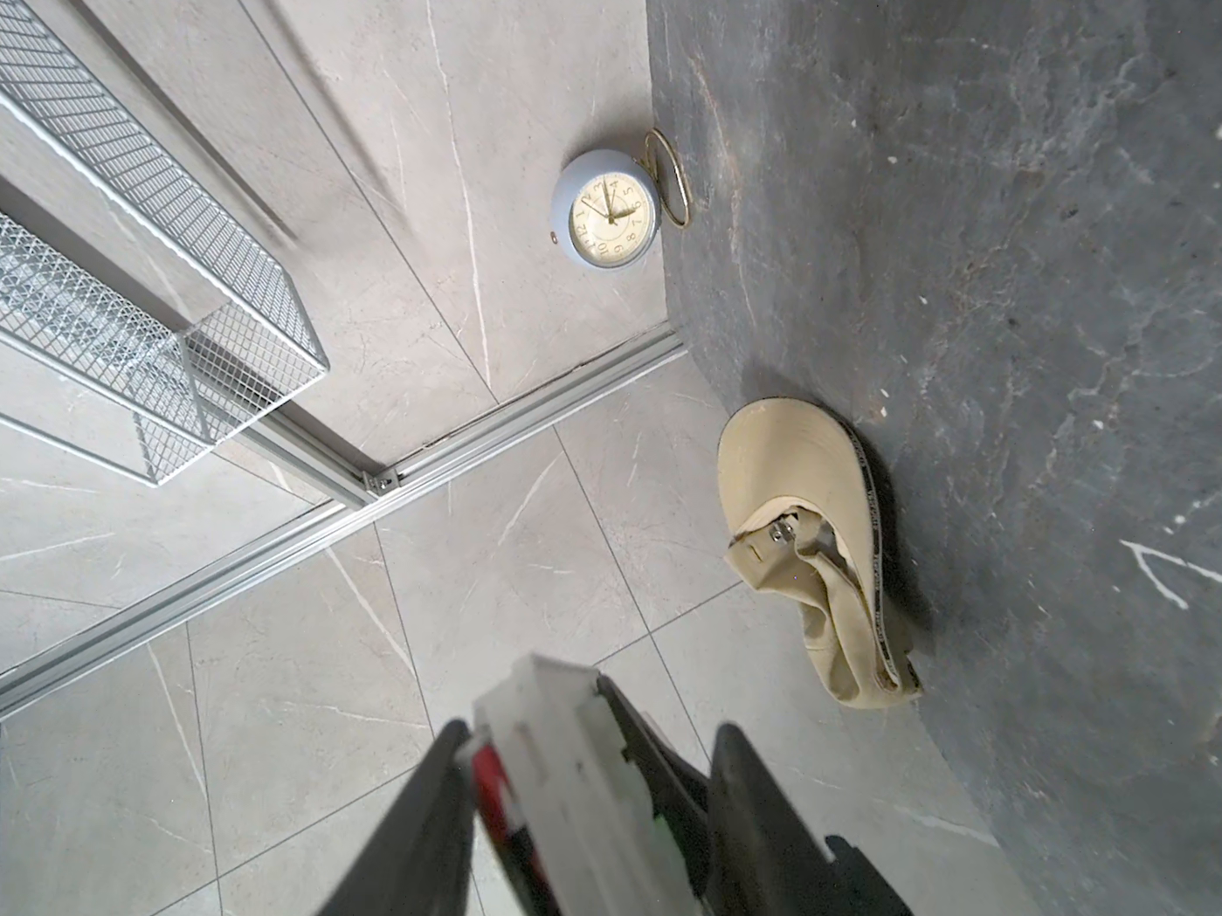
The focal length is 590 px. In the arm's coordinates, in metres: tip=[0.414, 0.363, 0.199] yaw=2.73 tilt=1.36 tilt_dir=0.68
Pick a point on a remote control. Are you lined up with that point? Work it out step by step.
Remote control: at (581, 786)
Where the gripper would land if lowered vertically: right of the picture
Offset right in the picture ≈ -0.007 m
Offset up in the picture ≈ 0.026 m
Picture right, in the arm's axes = (cos(yaw), sin(yaw)) = (cos(2.73), sin(2.73)) = (-0.916, 0.400)
Picture up, in the arm's axes = (-sin(yaw), cos(yaw)) = (-0.400, -0.916)
Move = offset right × picture right + offset up × picture up = -0.007 × (-0.916, 0.400) + 0.026 × (-0.400, -0.916) = (-0.004, -0.027) m
Target = tip + move = (0.414, 0.363) + (-0.004, -0.027) = (0.410, 0.336) m
Distance to move = √((-0.004)² + (-0.027)²) = 0.027 m
Lined up (within 0.02 m)? 0.027 ≥ 0.02, so no
